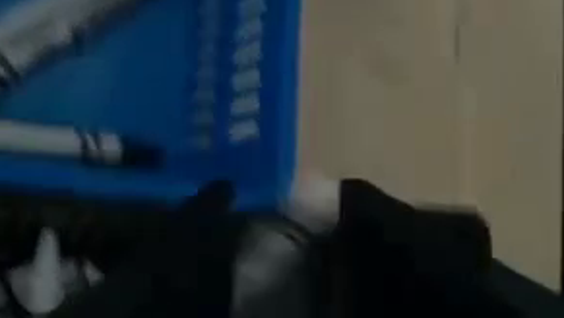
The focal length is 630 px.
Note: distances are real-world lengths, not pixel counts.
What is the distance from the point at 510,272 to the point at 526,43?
0.209 metres

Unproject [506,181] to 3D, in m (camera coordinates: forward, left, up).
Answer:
(0.248, -0.085, -0.008)

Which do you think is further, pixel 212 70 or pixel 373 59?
pixel 373 59

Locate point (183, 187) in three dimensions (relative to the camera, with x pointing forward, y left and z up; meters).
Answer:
(0.139, 0.022, -0.006)

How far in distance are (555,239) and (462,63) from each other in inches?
3.03

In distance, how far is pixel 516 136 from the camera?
0.829ft

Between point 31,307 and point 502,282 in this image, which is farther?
point 31,307

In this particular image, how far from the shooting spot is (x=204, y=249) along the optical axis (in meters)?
0.077

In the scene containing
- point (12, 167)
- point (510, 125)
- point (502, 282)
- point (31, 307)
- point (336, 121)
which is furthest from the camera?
point (510, 125)

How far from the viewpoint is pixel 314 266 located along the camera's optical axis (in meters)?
0.209

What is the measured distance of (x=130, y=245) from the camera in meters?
0.179

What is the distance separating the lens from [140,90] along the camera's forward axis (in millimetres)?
190

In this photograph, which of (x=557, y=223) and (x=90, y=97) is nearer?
(x=90, y=97)

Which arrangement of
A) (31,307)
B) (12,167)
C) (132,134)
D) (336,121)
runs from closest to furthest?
(12,167) < (31,307) < (132,134) < (336,121)

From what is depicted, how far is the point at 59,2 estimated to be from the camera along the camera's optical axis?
0.176m

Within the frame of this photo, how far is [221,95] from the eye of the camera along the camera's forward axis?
0.176 metres

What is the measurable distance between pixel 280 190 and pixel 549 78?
167 millimetres

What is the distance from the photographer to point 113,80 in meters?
0.187

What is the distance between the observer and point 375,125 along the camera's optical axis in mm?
227

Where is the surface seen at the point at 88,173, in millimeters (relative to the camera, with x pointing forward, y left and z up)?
(131, 41, -3)

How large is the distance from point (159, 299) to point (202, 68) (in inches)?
5.23

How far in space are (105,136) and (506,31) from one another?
0.169 meters

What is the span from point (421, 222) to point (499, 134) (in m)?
0.174
